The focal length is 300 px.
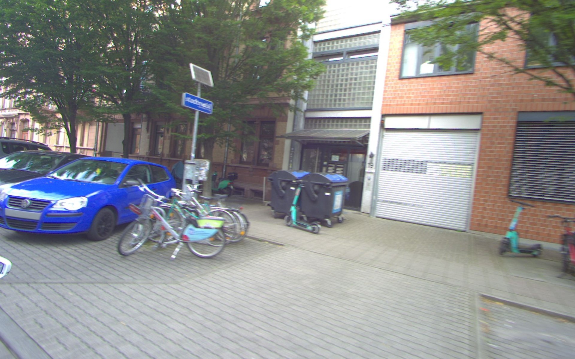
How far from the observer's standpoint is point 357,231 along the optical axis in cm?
814

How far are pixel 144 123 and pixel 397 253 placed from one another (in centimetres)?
1763

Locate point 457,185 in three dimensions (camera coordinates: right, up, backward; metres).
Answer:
(5.62, 0.05, -9.85)

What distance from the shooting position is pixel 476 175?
9.55 meters

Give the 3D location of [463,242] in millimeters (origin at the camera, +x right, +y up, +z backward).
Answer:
(4602, -1400, -7777)

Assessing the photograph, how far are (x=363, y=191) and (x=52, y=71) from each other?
41.7ft

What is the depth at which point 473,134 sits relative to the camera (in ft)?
31.7

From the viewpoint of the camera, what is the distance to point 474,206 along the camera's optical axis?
30.9ft

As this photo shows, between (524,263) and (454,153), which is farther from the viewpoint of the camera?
(454,153)

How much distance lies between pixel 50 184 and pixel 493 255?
29.7ft

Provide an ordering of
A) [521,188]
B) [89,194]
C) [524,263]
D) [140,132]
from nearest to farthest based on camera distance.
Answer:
1. [89,194]
2. [524,263]
3. [521,188]
4. [140,132]

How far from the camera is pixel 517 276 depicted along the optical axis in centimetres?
532

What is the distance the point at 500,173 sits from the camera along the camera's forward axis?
9099 mm

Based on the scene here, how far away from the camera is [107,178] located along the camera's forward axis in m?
6.93

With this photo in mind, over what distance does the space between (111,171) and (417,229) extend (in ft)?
28.4

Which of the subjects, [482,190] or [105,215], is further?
[482,190]

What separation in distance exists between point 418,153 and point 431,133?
30.6 inches

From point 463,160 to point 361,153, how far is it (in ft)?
14.5

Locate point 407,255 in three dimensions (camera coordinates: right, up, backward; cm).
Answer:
(247, -136, -613)

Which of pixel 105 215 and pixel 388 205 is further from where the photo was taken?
pixel 388 205

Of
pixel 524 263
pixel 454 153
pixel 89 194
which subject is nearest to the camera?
pixel 89 194

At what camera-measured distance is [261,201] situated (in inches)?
515

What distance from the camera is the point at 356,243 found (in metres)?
6.78
